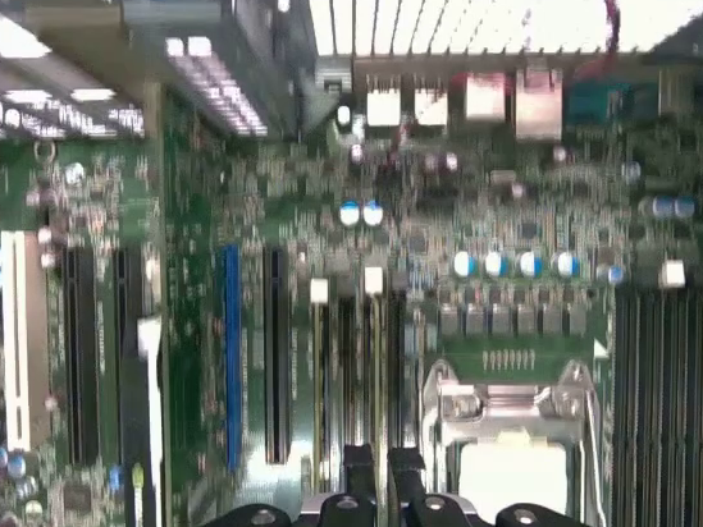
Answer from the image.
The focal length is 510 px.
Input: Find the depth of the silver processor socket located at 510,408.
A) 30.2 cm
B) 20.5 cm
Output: B)
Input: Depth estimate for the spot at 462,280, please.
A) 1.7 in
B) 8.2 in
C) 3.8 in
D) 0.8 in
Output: B)
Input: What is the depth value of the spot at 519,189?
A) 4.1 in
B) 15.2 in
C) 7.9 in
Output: C)
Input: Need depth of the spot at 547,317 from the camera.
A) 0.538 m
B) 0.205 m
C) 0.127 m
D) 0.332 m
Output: B)
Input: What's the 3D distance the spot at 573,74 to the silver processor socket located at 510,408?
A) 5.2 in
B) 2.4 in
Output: A)
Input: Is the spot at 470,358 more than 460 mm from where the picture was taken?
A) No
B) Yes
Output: A)
